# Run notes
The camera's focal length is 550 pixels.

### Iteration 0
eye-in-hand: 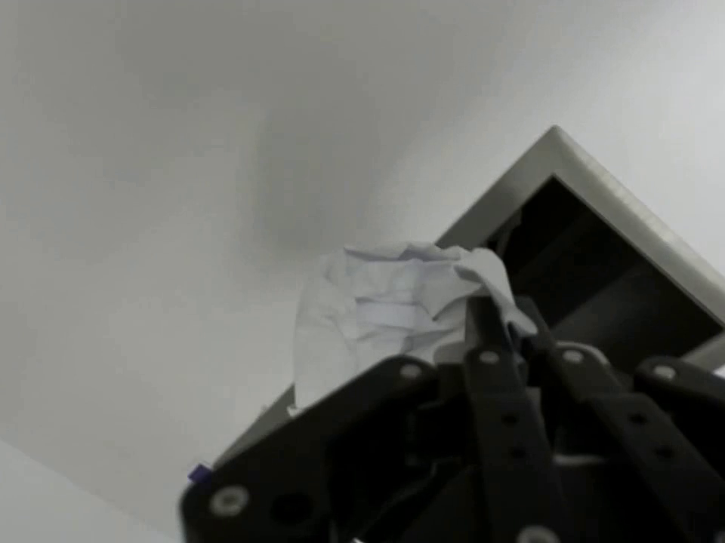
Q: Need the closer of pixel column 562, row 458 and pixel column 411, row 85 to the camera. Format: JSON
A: {"result": "pixel column 562, row 458"}
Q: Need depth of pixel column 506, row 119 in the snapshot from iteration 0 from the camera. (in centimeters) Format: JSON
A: {"result_cm": 25.2}

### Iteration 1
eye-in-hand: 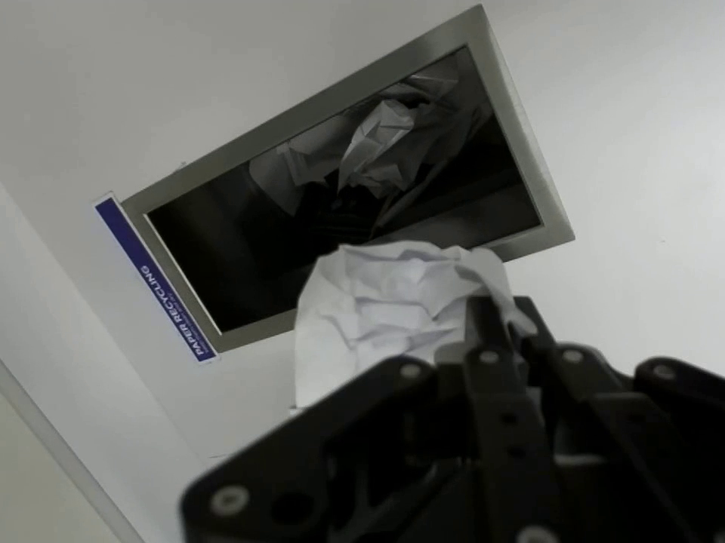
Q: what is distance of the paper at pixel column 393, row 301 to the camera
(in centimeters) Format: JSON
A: {"result_cm": 18.4}
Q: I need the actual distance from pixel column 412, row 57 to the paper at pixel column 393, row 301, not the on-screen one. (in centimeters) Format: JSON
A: {"result_cm": 23.1}
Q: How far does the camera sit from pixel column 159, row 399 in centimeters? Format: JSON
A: {"result_cm": 61.7}
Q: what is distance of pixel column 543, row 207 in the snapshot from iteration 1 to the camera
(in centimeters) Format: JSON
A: {"result_cm": 36.9}
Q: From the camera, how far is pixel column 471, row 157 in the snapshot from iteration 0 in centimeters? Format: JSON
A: {"result_cm": 26.6}
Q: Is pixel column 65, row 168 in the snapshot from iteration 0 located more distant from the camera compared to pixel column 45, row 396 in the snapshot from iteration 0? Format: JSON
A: {"result": false}
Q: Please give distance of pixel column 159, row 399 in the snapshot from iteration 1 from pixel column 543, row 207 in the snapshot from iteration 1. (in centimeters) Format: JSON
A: {"result_cm": 46.0}
